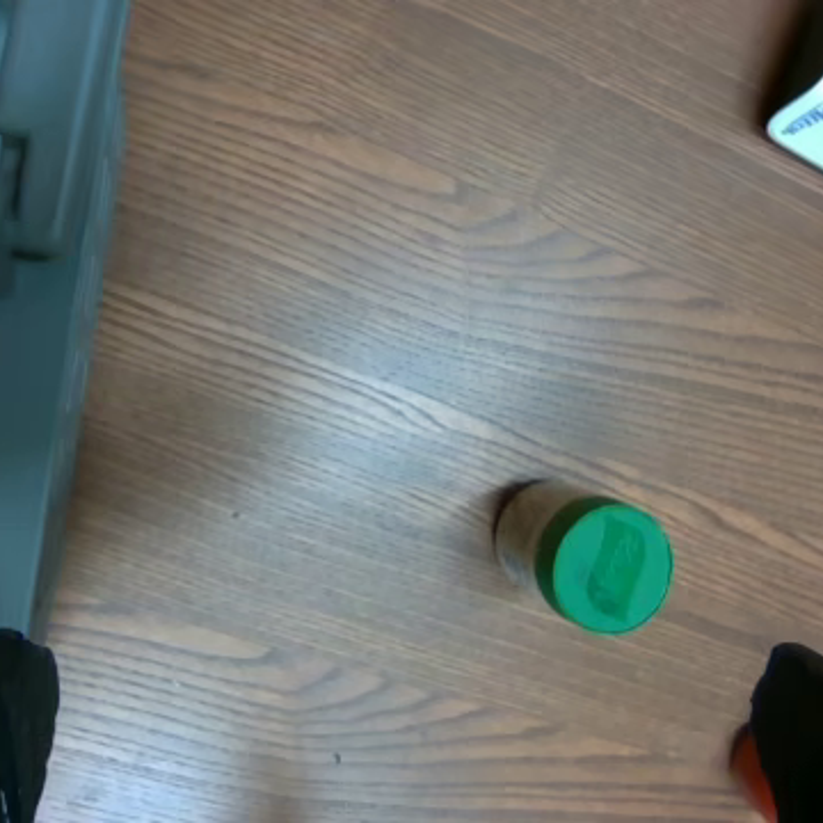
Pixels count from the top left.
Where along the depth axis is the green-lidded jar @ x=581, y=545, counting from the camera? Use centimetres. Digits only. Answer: 36.0
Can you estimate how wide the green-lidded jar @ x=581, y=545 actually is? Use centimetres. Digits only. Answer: 5.9
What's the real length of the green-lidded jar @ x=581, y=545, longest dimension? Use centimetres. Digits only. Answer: 9.8
